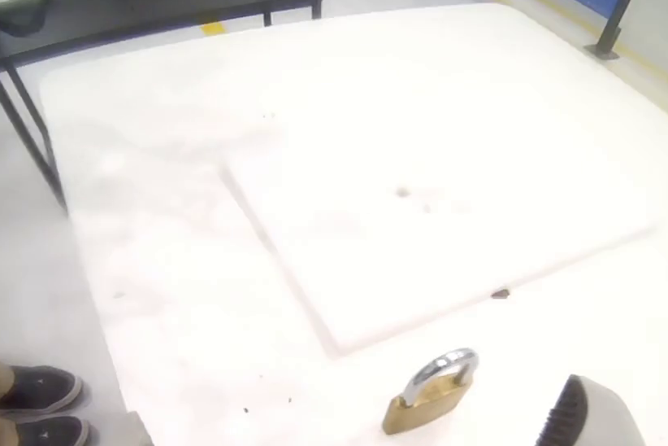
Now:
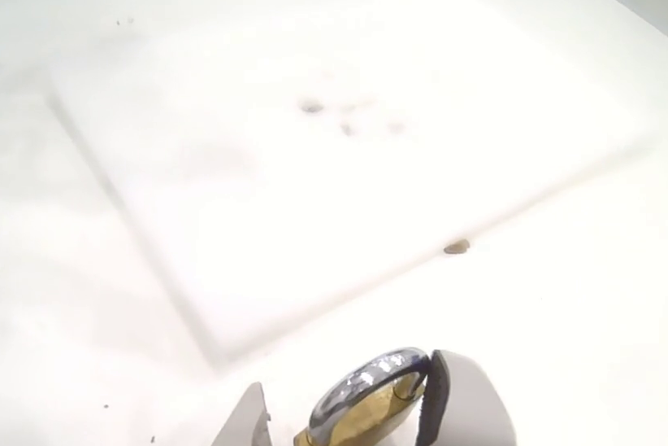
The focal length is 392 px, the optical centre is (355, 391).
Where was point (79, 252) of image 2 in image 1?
[243, 276]
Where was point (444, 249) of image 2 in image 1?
[492, 294]
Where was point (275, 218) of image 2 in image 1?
[374, 264]
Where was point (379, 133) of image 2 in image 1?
[449, 210]
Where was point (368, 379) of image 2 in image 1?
[442, 364]
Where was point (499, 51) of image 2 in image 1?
[543, 151]
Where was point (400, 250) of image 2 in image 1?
[461, 292]
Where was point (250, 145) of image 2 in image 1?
[358, 213]
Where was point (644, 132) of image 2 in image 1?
[657, 216]
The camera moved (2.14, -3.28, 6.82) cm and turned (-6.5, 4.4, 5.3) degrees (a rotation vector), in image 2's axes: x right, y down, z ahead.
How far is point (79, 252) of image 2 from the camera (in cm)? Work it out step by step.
In image 1: (243, 276)
Lens distortion: too large to triangulate
Depth by eye ~ 16.4 cm
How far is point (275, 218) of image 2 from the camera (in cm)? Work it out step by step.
In image 1: (374, 264)
Lens distortion: small
Without the rotation = (374, 264) rotated by (6.5, -4.4, -5.3) degrees = (330, 213)
Parallax in x = 330 - 275 = 55 px
Pixels from centre = 330 - 355 = -25 px
Depth = (focal length * move right - pixels from centre * move ahead) / parallax = (392 * 2.14 - (-25) * 6.82) / 55 = (838.88 - (-170.5)) / 55 = 1009.38 / 55 = 18.4 cm
